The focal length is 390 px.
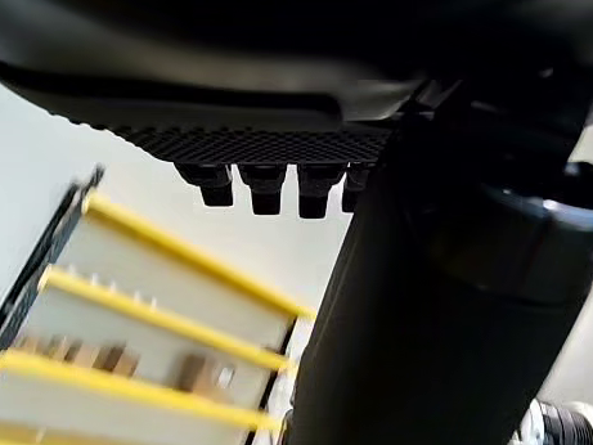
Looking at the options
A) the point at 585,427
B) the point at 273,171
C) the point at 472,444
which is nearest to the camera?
the point at 472,444

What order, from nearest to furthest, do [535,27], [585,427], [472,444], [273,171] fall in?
[535,27] < [472,444] < [273,171] < [585,427]

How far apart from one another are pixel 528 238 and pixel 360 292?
25mm

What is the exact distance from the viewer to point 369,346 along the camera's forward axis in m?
0.06

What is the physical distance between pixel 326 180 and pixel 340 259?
0.199ft

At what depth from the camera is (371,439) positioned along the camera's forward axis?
0.231 feet

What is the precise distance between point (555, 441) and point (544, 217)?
1.166ft

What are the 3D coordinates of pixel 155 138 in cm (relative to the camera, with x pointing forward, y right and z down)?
(8.0, -2.9, -1.7)

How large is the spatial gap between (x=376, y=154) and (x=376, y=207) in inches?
0.86

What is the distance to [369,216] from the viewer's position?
6.4 cm

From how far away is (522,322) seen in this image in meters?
0.06

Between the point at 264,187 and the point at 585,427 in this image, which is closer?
the point at 264,187

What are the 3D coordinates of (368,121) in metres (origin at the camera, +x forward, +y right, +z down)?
(0.062, 0.011, -0.016)

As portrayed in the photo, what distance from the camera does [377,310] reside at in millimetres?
62

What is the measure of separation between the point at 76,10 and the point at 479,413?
8.1 centimetres

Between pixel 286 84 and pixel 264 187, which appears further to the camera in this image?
pixel 264 187

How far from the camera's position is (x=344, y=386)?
0.07 metres

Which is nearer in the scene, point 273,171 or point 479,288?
point 479,288

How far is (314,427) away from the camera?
3.07 inches

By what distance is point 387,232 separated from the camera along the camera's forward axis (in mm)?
60

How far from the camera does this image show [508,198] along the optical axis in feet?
0.17

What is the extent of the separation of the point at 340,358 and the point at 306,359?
17mm

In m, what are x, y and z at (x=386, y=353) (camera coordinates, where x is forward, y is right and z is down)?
(0.063, 0.014, 0.021)
